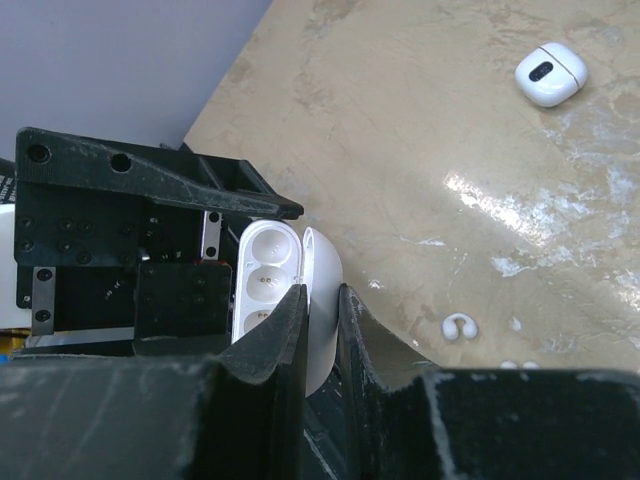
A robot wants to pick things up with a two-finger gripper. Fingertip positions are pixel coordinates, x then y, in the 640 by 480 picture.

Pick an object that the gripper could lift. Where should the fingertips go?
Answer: [[515, 106], [589, 53]]

